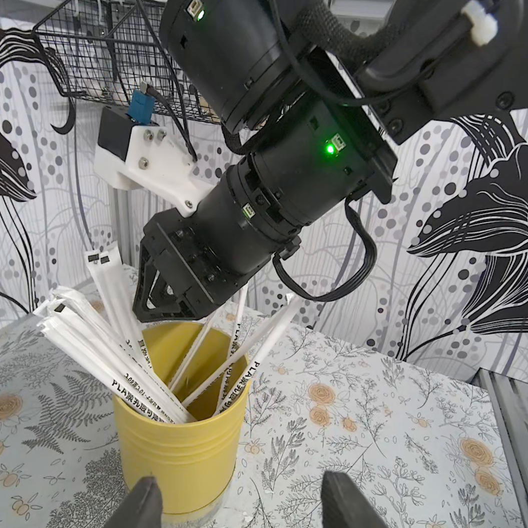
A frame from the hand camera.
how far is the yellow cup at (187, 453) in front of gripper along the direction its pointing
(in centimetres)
It's 11.1 centimetres.
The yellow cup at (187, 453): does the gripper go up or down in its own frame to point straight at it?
It's down.
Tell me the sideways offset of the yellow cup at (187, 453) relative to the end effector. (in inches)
About 1.5 inches left.
